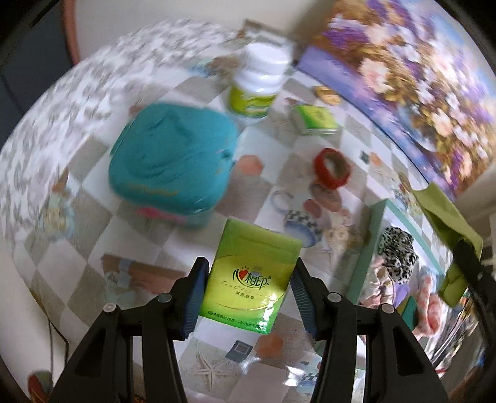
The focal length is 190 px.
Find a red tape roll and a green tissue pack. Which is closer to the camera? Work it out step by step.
Red tape roll: at (331, 167), depth: about 24.5 cm
Green tissue pack: at (251, 276), depth: about 10.0 cm
Comparison: 10.0 < 24.5
Answer: green tissue pack
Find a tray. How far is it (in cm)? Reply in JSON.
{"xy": [372, 235], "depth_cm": 20.7}
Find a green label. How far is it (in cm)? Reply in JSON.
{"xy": [251, 103], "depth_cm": 19.3}
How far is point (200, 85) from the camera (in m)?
0.239
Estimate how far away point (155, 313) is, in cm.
6.3
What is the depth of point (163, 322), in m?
0.060
